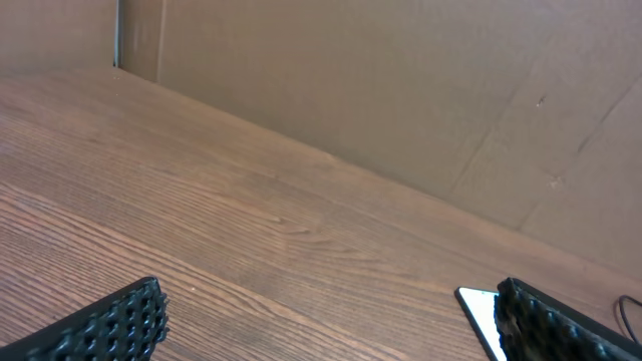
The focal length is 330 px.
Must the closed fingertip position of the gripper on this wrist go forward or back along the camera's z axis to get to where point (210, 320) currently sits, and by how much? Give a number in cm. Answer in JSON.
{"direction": "forward", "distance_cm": 17.1}

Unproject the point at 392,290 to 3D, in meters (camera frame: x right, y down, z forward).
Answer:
(0.080, 0.123, 0.366)

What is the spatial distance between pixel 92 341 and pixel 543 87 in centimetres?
62.5

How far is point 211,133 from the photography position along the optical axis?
1.790 ft

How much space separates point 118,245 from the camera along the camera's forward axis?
0.30 meters

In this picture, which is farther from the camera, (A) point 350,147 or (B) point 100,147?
(A) point 350,147

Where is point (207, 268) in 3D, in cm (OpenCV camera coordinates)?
(-10.9, 8.3, 31.0)

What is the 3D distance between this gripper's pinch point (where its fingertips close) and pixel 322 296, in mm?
244

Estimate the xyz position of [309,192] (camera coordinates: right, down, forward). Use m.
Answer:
(-0.018, 0.016, 0.488)

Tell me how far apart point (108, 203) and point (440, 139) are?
511 mm

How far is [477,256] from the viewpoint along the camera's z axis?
19.21 inches

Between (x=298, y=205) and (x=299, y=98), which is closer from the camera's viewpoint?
(x=298, y=205)

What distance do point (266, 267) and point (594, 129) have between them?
0.56 metres

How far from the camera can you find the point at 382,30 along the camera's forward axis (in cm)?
53.2

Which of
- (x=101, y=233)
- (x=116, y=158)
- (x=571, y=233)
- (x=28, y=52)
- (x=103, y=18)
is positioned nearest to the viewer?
(x=101, y=233)

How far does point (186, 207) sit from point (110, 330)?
329 mm

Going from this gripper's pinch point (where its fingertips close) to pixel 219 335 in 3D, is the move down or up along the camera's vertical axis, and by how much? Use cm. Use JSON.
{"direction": "down", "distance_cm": 8.9}

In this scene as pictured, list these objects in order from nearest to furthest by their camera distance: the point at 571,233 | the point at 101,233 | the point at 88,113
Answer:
the point at 101,233 → the point at 88,113 → the point at 571,233

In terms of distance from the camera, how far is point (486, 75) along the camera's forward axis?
523 millimetres

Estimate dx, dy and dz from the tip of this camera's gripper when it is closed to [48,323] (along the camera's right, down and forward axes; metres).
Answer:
(-0.191, 0.066, 0.131)

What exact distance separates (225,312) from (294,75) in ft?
1.47

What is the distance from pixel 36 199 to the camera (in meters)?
0.31

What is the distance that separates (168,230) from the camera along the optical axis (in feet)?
1.10

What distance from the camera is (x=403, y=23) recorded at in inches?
20.49

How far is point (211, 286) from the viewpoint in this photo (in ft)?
0.97

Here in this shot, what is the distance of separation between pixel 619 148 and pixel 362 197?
0.42 meters

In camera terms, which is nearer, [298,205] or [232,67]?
[298,205]
